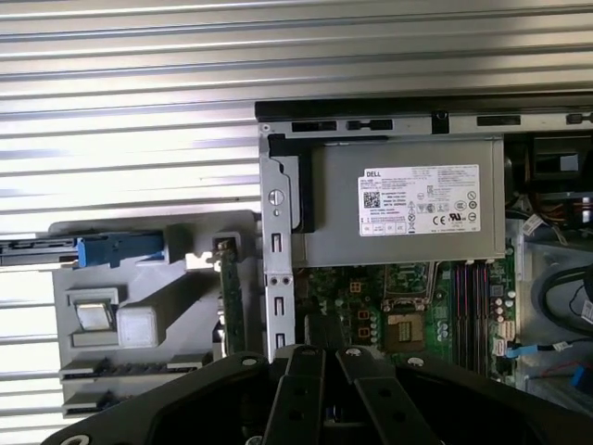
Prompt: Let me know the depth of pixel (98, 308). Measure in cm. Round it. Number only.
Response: 37

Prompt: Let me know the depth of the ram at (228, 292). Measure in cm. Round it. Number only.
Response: 32

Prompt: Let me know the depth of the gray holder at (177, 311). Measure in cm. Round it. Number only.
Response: 31

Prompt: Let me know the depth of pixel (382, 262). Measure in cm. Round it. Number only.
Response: 23

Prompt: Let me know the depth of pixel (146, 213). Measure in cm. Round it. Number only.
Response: 39

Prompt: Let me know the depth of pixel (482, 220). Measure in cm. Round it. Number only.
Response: 23

